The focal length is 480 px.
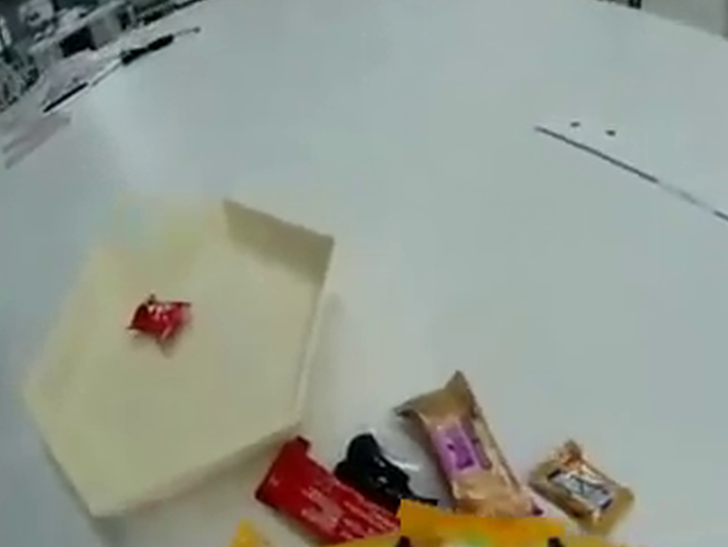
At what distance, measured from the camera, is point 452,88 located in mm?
493

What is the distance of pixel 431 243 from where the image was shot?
0.312 metres

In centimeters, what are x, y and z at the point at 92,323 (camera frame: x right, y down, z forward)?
(-19.2, 2.8, 29.7)

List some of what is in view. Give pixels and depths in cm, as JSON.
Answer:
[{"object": "red bar", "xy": [321, 495], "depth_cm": 18.9}, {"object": "pink-and-tan packet", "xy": [454, 445], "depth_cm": 18.9}, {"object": "brown packet", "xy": [580, 486], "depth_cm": 17.1}]

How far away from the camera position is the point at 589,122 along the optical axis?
404mm

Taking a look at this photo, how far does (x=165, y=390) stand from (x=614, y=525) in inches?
9.63

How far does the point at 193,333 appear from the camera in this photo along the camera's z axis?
0.287 meters

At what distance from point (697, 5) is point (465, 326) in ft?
7.244

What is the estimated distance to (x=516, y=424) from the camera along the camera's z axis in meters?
0.210

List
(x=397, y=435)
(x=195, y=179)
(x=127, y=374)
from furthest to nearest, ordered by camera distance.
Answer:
(x=195, y=179) → (x=127, y=374) → (x=397, y=435)

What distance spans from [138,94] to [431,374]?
755 millimetres

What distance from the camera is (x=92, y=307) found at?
11.91 inches

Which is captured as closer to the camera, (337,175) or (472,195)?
(472,195)

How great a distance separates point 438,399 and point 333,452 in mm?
57

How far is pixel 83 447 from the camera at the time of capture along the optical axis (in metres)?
0.235

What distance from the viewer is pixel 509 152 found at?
381 mm

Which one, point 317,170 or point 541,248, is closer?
point 541,248

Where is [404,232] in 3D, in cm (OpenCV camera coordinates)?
(2.6, -2.8, 32.5)
